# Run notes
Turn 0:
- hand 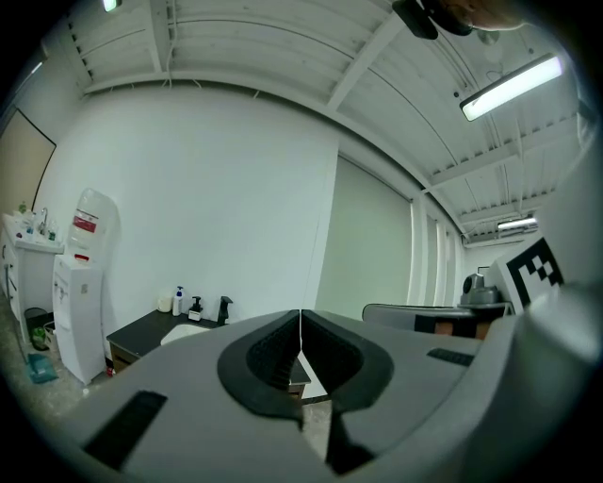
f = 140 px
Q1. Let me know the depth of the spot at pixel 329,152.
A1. 115.4 cm

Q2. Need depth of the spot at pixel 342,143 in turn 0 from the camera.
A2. 133.1 cm

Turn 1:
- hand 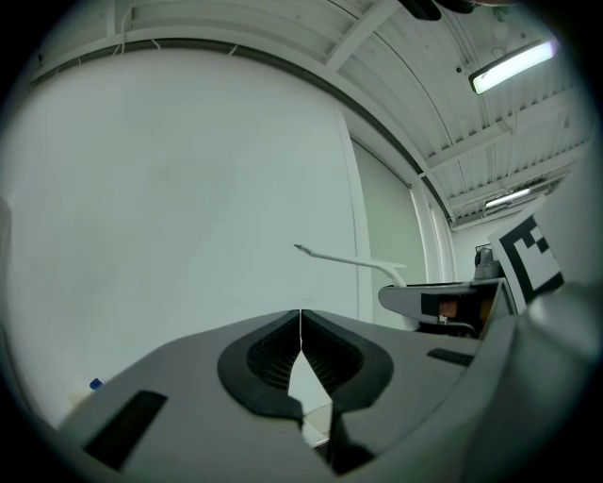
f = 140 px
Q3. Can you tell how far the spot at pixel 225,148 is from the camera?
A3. 35.5 cm

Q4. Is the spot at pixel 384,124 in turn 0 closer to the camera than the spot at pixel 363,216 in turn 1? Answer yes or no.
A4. no

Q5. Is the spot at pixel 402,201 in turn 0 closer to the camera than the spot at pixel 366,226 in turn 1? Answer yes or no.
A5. no

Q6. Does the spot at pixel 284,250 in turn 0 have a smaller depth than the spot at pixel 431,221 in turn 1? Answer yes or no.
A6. yes

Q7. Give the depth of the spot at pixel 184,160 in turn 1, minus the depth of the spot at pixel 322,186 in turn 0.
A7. -77.7 cm

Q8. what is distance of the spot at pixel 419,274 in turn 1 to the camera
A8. 112.2 cm

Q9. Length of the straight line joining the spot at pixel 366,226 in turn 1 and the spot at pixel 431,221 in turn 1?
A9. 153.6 cm

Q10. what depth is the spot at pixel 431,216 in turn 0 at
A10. 194.0 cm

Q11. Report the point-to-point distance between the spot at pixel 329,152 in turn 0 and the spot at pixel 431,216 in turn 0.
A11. 217.6 cm

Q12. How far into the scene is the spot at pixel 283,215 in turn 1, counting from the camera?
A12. 39.8 cm

